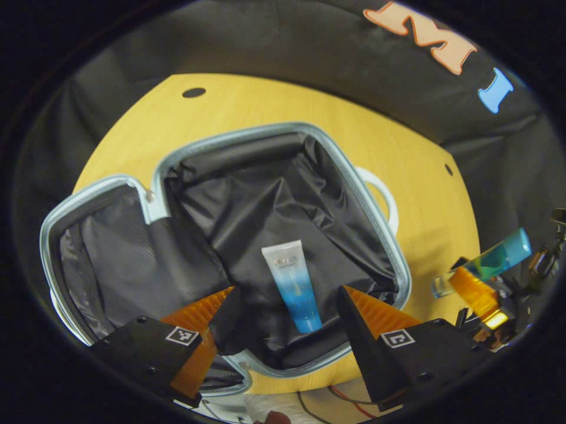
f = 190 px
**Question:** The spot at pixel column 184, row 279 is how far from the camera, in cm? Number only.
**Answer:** 13.0

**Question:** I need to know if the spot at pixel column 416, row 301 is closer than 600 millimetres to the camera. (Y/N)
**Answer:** Y

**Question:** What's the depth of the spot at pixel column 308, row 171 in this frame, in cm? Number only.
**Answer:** 28.0

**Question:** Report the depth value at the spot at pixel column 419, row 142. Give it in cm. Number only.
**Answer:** 46.9

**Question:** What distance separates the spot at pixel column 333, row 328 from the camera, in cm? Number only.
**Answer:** 19.4

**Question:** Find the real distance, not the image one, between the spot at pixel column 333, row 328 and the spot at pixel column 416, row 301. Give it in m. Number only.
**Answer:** 0.215

